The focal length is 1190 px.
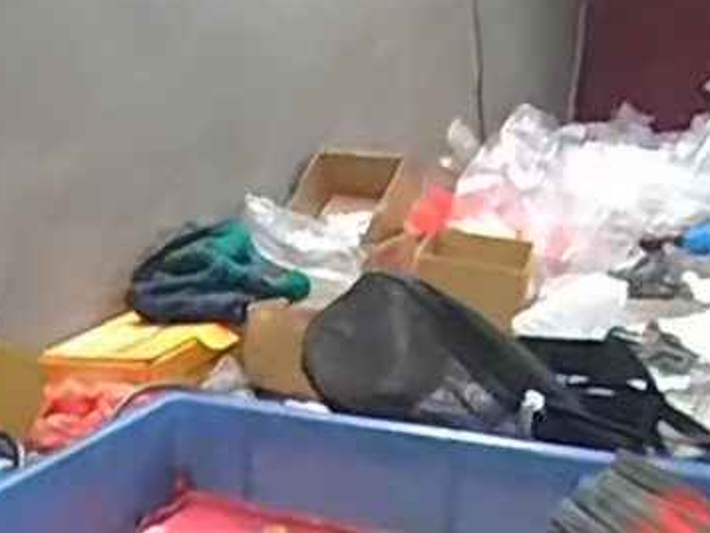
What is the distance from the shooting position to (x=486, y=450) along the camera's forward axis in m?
0.744

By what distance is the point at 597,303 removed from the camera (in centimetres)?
104.1

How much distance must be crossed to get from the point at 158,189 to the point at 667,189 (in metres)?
0.802

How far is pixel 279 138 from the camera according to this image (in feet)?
5.162

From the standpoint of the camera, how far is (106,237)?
113.5cm

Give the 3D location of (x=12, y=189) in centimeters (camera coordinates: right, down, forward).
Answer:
(-29.8, -6.8, 101.2)

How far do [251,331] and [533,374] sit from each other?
0.263 meters

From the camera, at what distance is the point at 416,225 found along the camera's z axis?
1.795 m

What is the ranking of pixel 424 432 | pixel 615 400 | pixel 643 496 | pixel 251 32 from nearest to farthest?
pixel 643 496 < pixel 424 432 < pixel 615 400 < pixel 251 32

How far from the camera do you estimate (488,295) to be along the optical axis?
1.261 meters

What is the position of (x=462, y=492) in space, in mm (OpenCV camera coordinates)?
(67, 144, 769)

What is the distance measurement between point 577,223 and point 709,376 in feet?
1.610

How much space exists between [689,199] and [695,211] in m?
0.018

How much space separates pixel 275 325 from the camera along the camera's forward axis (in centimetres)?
103.8

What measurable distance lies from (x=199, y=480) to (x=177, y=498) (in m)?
0.020

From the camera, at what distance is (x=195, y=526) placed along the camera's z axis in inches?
31.50

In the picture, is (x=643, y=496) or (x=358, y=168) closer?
(x=643, y=496)

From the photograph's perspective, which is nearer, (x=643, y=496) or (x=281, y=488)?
(x=643, y=496)

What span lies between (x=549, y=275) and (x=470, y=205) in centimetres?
19.9

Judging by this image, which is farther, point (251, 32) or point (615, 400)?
point (251, 32)

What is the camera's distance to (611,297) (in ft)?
3.403

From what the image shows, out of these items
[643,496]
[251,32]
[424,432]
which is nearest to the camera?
[643,496]

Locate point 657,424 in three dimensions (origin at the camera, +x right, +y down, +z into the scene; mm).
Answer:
(233, 124, 965)
